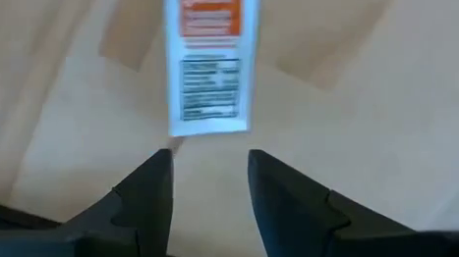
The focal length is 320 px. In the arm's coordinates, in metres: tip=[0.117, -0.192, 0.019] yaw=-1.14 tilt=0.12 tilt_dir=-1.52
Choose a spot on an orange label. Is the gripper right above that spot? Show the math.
Orange label: pixel (211, 16)
Spot straight below the gripper: (206, 139)
Gap right in the image ≈ 0.000 m
Gap up in the image ≈ 0.048 m
Image right, in the arm's axes = (cos(yaw), sin(yaw)) = (cos(-1.14), sin(-1.14)) = (0.418, -0.909)
Image up, in the arm's axes = (-sin(yaw), cos(yaw)) = (0.909, 0.418)
Move = gap right * image right + gap up * image up = 0.000 * (0.418, -0.909) + 0.048 * (0.909, 0.418) = (0.044, 0.020) m
Target = tip + move = (0.117, -0.192) + (0.044, 0.020) = (0.161, -0.172) m
Length of the move = sqrt(0.044^2 + 0.020^2) = 0.048 m
Lined up (within 0.02 m)? 0.048 >= 0.02, so no
